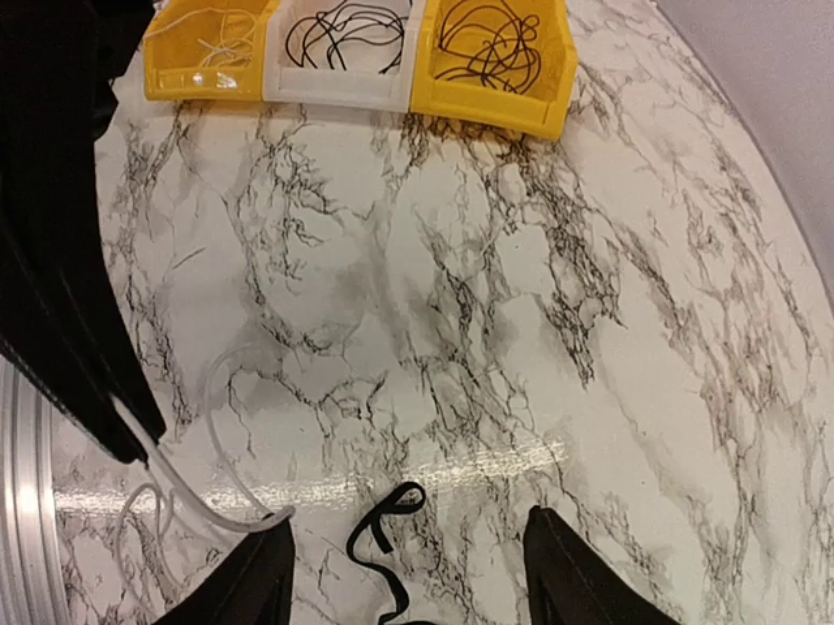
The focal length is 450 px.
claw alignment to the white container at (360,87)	Left by 3 cm, up by 10 cm.
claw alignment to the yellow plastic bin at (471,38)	Right by 7 cm, up by 16 cm.
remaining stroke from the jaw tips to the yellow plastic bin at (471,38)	41 cm.
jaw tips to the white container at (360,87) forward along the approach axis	30 cm.
